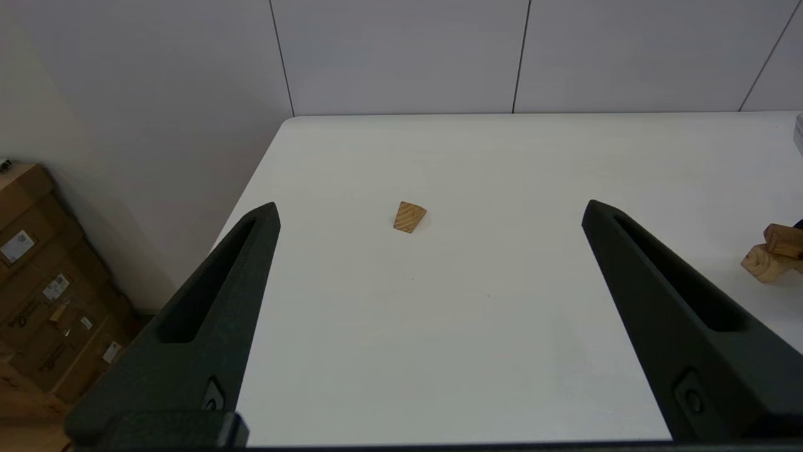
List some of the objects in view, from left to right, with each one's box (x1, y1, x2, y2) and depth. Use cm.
cardboard box: [0, 194, 68, 283]; 86.5 cm
cardboard box: [0, 163, 53, 230]; 85.6 cm
cardboard box: [0, 242, 109, 350]; 101.2 cm
cardboard box: [0, 220, 82, 323]; 85.0 cm
cardboard box: [9, 323, 78, 392]; 93.9 cm
cardboard box: [53, 317, 130, 404]; 111.9 cm
small wooden block: [393, 202, 427, 233]; 49.1 cm
small wooden block: [741, 244, 800, 283]; 40.7 cm

